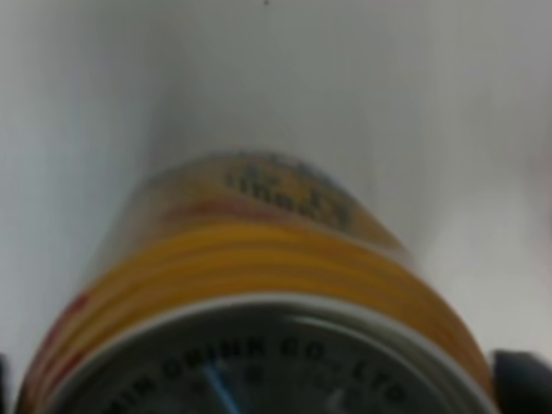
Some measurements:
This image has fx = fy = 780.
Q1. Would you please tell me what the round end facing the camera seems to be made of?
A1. Metal

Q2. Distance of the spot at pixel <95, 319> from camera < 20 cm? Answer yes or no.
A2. Yes

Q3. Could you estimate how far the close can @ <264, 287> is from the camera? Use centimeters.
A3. 8.6 cm

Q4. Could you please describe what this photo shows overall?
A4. A mostly orange-yellow drink can with some reddish areas is seen close up, with one of its round ends facing the camera. It is in front of a plain, pale grey surface, and the picture is rather blurry. Small dark shapes are partly visible at the lower left and right edges.

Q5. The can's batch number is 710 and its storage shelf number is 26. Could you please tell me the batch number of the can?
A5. 710

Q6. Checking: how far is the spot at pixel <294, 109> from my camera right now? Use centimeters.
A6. 15.9 cm

